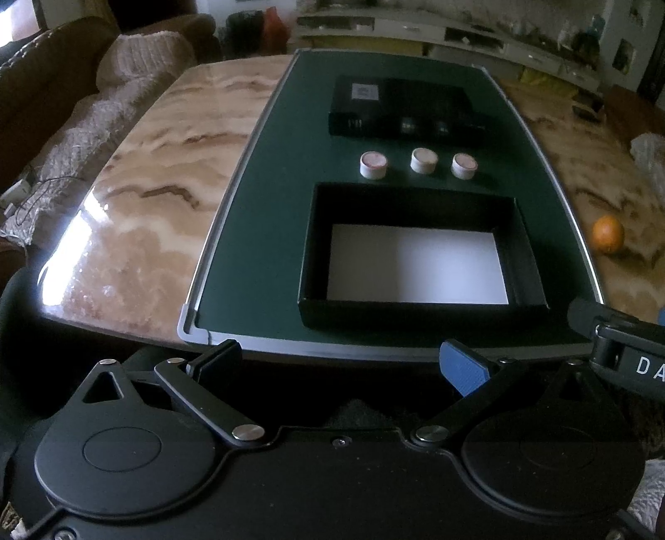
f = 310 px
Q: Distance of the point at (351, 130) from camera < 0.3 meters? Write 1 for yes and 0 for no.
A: 0
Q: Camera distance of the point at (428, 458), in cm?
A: 5.2 centimeters.
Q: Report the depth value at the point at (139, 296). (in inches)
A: 13.7 inches.
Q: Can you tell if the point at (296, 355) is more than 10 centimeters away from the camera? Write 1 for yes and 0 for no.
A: 1
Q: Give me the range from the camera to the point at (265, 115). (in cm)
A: 53.4 centimeters.
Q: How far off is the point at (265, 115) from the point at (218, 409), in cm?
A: 58.1 centimeters.
